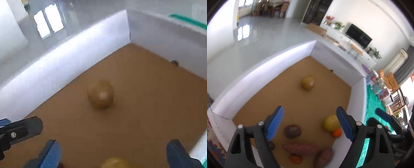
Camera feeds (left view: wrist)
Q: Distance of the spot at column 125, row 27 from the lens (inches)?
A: About 16.1 inches
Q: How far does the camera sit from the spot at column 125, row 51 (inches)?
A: About 16.1 inches
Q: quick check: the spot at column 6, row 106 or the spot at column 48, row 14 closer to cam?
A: The spot at column 6, row 106
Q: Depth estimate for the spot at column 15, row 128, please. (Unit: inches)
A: About 5.3 inches
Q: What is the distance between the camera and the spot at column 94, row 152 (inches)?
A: About 9.8 inches
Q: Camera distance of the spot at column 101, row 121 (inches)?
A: About 11.4 inches
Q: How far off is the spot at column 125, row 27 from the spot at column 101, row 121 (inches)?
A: About 9.6 inches
